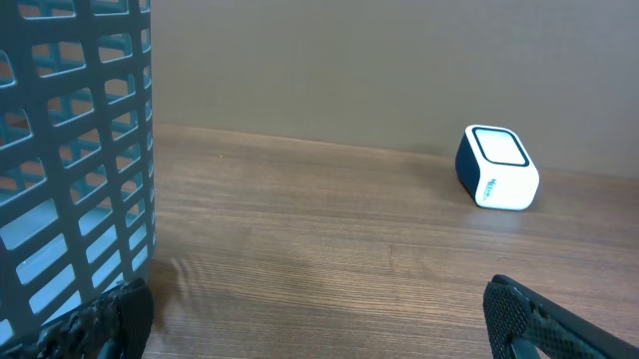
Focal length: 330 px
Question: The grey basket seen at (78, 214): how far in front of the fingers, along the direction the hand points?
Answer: 7.9 cm

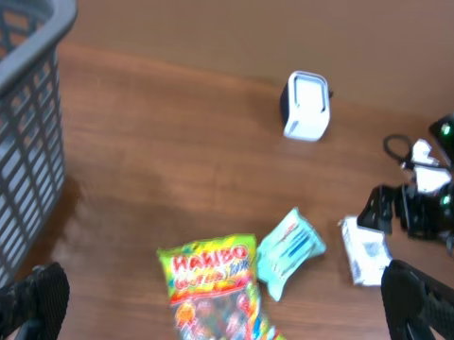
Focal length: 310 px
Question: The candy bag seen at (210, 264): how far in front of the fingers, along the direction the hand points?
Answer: 24.4 cm

